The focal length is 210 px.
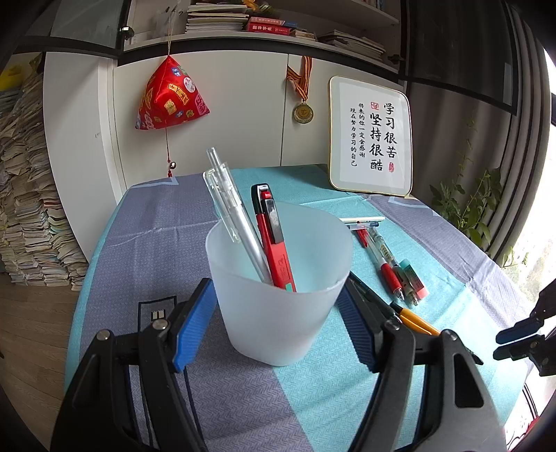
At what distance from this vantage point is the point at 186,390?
10.5 centimetres

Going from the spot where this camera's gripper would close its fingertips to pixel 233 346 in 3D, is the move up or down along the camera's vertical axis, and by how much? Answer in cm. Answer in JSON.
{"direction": "down", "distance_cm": 5.6}

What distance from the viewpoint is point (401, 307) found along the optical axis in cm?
16.9

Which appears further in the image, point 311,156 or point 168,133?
point 311,156

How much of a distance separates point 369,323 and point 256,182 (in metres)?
0.348

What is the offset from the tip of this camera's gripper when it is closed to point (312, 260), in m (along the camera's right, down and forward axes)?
(0.022, -0.013, 0.008)

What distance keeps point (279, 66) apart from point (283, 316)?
2.172 feet

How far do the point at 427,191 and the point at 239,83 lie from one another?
2.667 ft

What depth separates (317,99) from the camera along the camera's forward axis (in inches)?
23.61

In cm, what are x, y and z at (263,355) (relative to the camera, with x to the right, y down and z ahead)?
(-1.0, 8.1, 11.8)

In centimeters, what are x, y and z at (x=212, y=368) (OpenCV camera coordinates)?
(-4.8, 10.2, 12.4)

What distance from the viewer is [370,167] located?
378 millimetres

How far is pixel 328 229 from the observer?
12.6 centimetres

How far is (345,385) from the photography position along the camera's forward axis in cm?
11.7

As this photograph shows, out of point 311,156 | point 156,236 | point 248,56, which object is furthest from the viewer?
point 311,156

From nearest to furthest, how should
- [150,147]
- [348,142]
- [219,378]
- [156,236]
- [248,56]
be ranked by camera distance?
[219,378] → [156,236] → [348,142] → [248,56] → [150,147]

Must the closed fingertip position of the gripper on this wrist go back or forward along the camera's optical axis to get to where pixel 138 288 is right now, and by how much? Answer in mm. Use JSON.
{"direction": "forward", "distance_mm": 41}

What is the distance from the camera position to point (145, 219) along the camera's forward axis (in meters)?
0.267

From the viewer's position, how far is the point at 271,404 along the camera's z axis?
0.105 meters

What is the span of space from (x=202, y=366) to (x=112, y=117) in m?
0.660

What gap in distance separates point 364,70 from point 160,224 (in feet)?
2.669

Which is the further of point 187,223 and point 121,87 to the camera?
point 121,87

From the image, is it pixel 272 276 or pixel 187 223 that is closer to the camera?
pixel 272 276

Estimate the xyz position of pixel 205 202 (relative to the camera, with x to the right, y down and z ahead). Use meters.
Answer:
(-0.114, -0.039, 0.317)

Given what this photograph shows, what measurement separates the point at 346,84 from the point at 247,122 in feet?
1.070

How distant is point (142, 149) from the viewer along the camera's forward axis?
0.503 m

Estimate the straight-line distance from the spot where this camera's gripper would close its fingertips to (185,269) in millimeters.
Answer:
121
